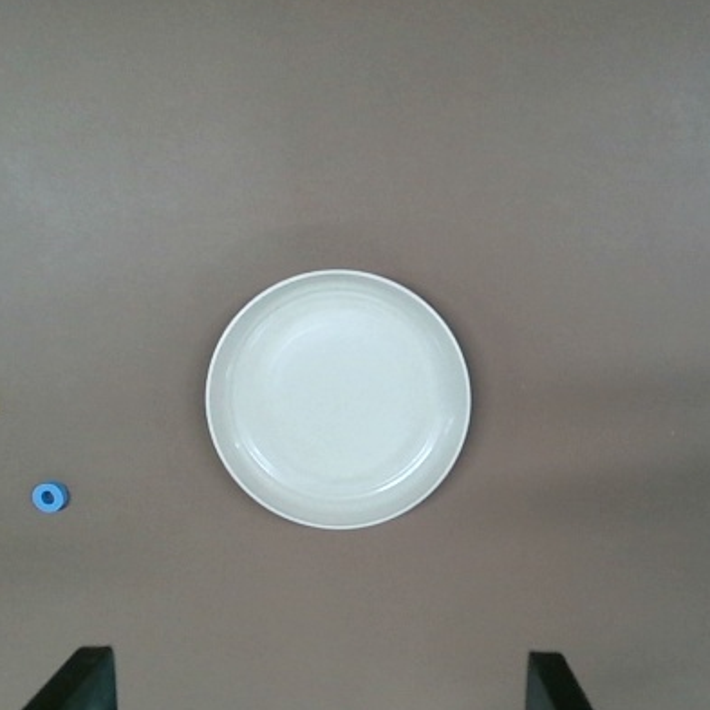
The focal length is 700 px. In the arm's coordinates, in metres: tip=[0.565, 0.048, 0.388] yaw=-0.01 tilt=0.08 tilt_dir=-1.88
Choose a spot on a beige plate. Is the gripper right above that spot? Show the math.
Beige plate: at (338, 398)
Going straight down, the gripper lands at: (365, 397)
Error right in the picture: about -0.020 m
Error up in the picture: about -0.001 m
Picture right, in the arm's axes = (cos(yaw), sin(yaw)) = (cos(-0.01), sin(-0.01)) = (1.000, -0.010)
Picture up, in the arm's axes = (-sin(yaw), cos(yaw)) = (0.010, 1.000)
Move = error right * picture right + error up * picture up = -0.020 * (1.000, -0.010) + (-0.001) * (0.010, 1.000) = (-0.020, -0.001) m
Target = tip + move = (0.565, 0.048) + (-0.020, -0.001) = (0.545, 0.047) m
Distance to move = sqrt((-0.020)^2 + (-0.001)^2) = 0.02002 m
Lined up (within 0.02 m)? 0.02002 >= 0.02, so no
